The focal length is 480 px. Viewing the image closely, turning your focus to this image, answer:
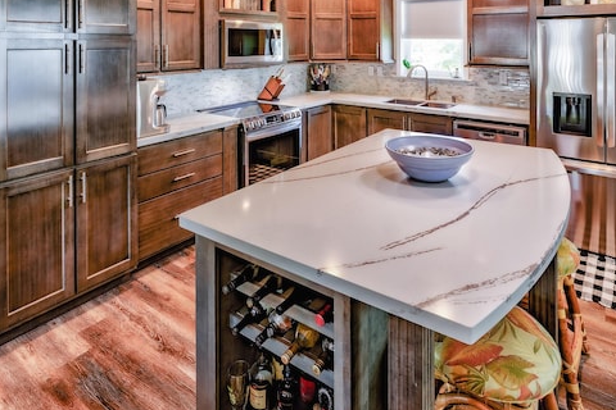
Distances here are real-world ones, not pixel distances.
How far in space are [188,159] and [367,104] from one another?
6.66ft

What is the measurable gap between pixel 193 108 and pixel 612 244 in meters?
3.65

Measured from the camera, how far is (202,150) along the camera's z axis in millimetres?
3760

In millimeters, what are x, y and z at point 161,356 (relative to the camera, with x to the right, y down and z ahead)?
(-747, 775, 2499)

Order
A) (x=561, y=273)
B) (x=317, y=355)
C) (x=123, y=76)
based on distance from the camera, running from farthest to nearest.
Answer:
(x=123, y=76) → (x=561, y=273) → (x=317, y=355)

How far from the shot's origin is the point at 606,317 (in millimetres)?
2759

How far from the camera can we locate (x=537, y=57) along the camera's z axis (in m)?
3.59

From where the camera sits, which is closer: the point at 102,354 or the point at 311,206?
the point at 311,206

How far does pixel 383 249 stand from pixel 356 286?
9.0 inches

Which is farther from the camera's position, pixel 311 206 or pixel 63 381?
pixel 63 381

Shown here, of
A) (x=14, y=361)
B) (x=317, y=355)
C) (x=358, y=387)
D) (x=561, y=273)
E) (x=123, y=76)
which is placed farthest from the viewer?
(x=123, y=76)

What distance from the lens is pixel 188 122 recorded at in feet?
12.9

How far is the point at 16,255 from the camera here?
2.57 metres

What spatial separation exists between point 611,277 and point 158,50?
3.65 meters

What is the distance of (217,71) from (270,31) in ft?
2.07

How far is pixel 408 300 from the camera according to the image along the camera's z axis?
1102 millimetres

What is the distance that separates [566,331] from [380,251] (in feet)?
3.74

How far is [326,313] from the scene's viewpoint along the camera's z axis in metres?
1.41

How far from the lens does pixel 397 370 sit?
1.25 metres

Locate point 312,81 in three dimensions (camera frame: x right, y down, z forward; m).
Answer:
(0.06, -1.50, 5.78)

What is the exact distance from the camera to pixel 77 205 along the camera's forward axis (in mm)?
2825

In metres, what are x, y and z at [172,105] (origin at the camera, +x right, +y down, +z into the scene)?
(-1.17, -0.87, 4.21)
